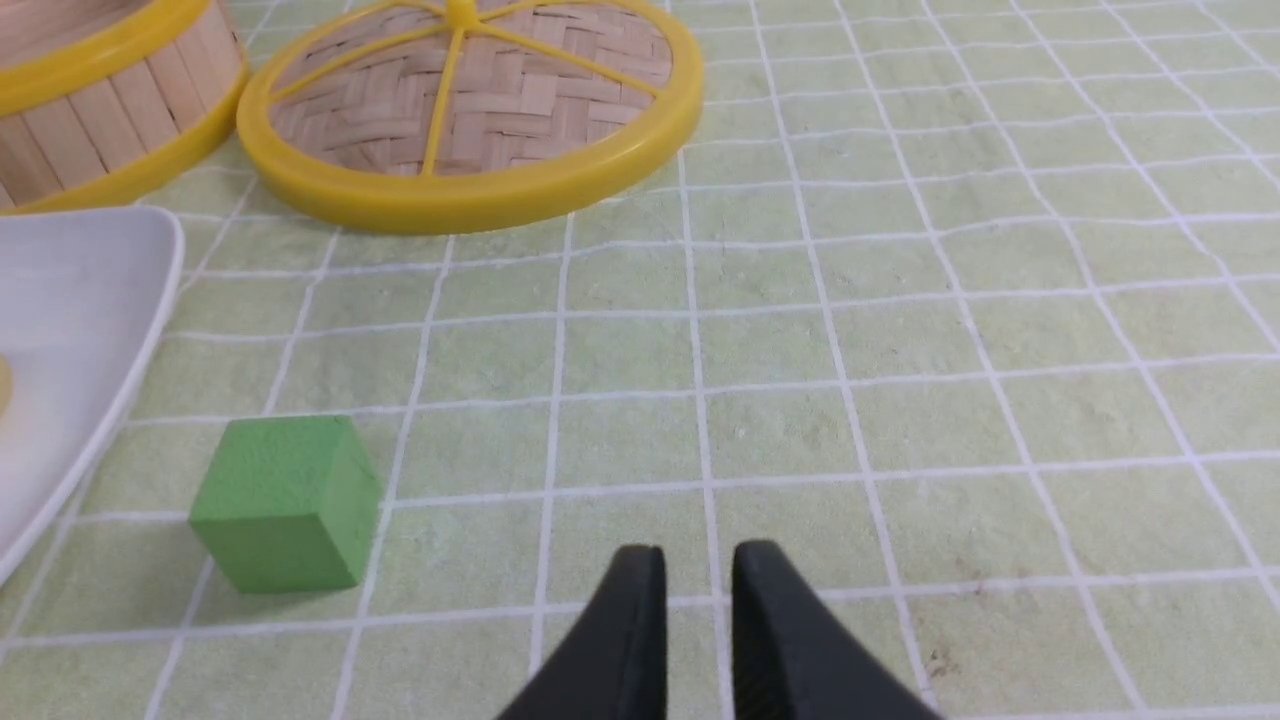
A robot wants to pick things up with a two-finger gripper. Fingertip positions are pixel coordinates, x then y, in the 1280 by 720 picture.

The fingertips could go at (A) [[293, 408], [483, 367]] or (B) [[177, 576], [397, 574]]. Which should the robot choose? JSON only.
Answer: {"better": "B", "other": "misses"}

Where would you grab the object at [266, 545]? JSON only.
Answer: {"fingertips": [[140, 572], [454, 489]]}

